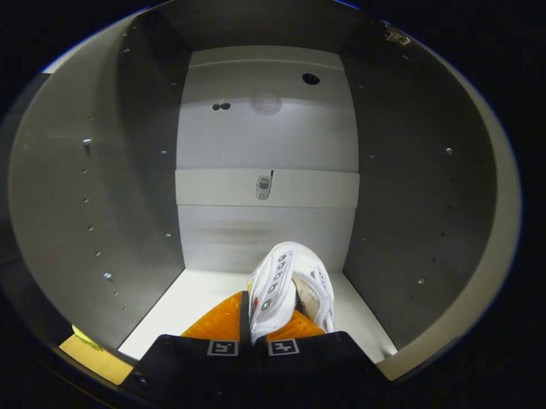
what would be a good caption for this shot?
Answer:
a gripper meets a white shoe inside a grey-walled compartment.
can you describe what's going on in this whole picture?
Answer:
a gripper with orange fingers is down at the bottom of a wide-angle view, right by a white shoe. around it is a box-like space with dark grey side walls, a pale back and a white base. the corners of the picture are black, and a bit of yellow shows at the lower left.
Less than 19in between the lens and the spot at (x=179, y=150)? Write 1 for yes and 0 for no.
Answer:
1
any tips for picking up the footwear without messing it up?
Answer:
grip it gently but firmly so it doesn't get squashed or slip.
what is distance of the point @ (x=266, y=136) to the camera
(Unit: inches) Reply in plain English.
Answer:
From the lens, the point @ (x=266, y=136) is about 11.9in away.
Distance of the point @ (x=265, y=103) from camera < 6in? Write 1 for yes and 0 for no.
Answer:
0
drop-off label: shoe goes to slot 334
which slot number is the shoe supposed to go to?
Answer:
it's supposed to go to slot 334.
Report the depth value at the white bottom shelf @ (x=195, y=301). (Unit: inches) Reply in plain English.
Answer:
The z-distance from the camera to the white bottom shelf @ (x=195, y=301) is 9.2in.
